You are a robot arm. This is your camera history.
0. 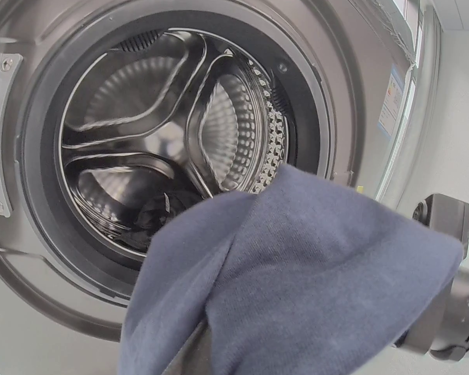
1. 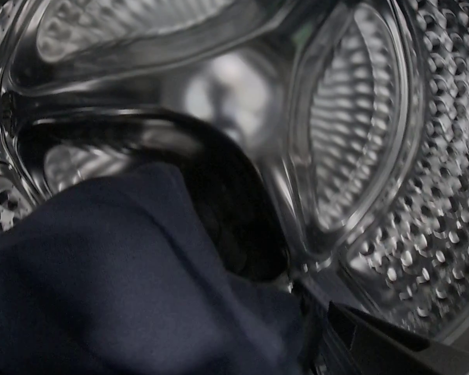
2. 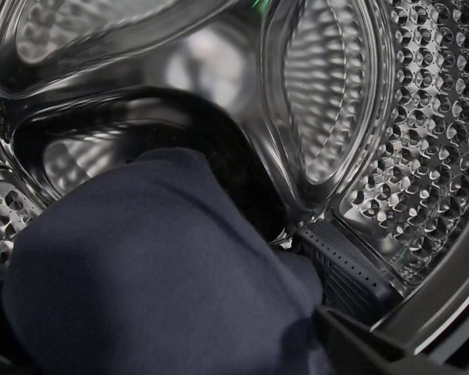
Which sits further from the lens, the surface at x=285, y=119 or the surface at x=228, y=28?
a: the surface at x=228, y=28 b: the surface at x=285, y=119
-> b
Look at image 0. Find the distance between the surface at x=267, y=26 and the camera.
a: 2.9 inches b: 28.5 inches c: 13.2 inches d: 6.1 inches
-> d
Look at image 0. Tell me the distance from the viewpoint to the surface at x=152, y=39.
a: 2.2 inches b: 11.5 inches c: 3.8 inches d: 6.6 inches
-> d
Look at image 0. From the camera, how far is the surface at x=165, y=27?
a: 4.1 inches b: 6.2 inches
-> b
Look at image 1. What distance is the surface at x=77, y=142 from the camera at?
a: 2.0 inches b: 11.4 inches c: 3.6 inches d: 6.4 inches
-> d
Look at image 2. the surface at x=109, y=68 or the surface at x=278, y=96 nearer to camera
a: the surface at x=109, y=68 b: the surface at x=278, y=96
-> a
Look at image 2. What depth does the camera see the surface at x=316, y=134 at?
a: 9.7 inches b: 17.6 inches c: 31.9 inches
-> a
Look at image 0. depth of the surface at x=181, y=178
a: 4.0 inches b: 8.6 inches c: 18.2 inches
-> c
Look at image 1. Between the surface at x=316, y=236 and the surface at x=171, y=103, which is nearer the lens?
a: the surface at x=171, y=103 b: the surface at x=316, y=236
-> a
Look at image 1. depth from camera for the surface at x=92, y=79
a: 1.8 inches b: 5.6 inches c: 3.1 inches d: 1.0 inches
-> b
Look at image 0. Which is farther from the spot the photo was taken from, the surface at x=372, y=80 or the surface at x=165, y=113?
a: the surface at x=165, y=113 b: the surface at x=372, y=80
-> a
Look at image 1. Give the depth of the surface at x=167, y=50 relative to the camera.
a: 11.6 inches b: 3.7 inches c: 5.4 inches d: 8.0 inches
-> c
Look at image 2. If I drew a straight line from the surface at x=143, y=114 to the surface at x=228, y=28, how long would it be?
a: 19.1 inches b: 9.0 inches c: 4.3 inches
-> c
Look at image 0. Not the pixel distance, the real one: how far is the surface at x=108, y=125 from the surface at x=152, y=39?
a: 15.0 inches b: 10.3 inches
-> b
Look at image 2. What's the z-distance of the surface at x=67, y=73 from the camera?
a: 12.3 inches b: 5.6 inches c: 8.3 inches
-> b
